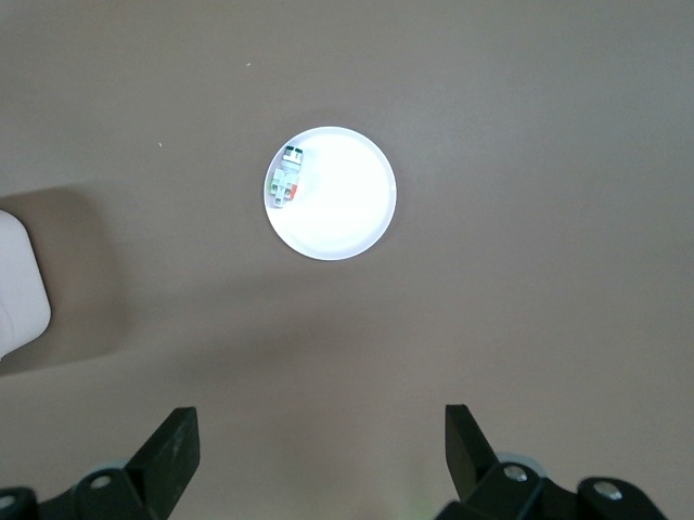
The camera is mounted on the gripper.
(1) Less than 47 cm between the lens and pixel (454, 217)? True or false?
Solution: false
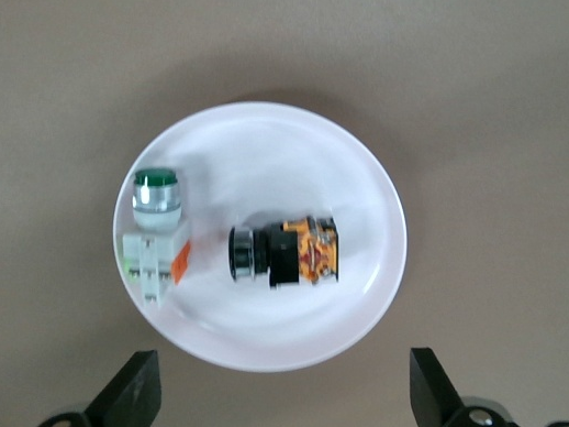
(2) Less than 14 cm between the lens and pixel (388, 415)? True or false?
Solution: false
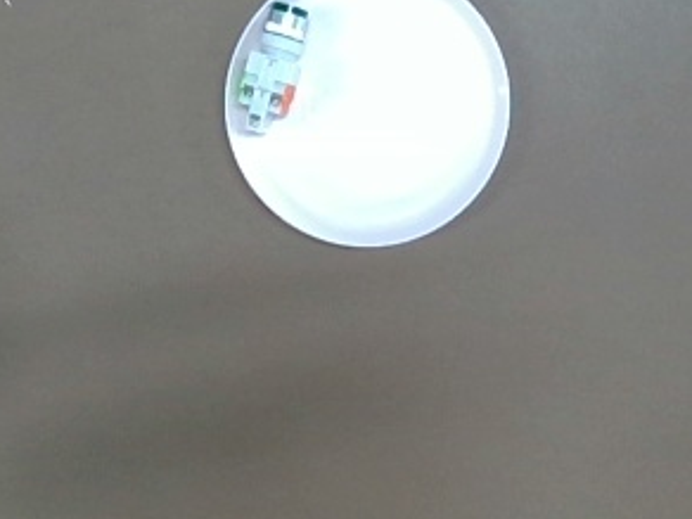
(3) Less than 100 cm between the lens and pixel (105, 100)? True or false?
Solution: true
